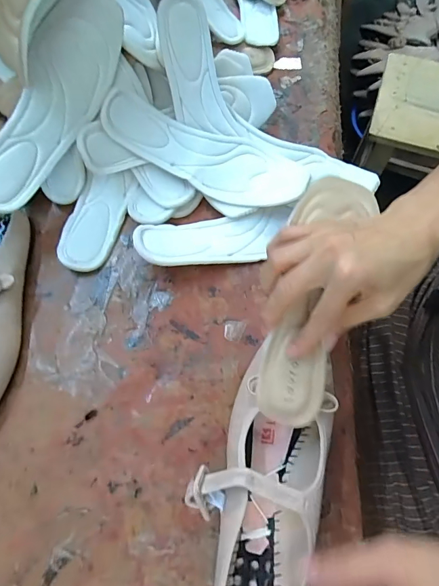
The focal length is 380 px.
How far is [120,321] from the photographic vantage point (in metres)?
0.40

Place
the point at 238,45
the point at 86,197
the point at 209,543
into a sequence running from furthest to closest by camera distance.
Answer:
1. the point at 238,45
2. the point at 86,197
3. the point at 209,543

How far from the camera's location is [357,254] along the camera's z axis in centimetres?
26.1

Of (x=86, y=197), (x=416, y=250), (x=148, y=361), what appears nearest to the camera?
(x=416, y=250)

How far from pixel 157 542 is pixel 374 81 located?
1.20m

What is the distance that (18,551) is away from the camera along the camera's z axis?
34.0cm

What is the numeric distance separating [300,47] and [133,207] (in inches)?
13.50

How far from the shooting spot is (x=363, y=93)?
42.21 inches

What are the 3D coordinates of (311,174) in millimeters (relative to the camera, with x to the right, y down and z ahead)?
(104, -133, 414)

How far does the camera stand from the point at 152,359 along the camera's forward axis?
1.252 feet

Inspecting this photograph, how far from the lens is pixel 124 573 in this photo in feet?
1.08

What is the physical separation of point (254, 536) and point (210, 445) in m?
0.08

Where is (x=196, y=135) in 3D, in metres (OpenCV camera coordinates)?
(-0.024, -0.174, 0.412)

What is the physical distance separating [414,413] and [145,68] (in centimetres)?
46.6

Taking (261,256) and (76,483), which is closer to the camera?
(76,483)

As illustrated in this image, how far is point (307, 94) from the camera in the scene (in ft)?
1.60

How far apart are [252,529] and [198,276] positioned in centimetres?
23.0

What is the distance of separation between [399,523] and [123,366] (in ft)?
1.02

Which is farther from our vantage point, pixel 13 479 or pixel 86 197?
pixel 86 197

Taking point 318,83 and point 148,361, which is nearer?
point 148,361

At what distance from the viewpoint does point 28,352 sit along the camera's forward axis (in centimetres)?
39.7

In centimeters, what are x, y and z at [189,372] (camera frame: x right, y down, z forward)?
(-2.7, 7.4, 37.8)

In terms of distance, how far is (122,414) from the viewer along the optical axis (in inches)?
14.49
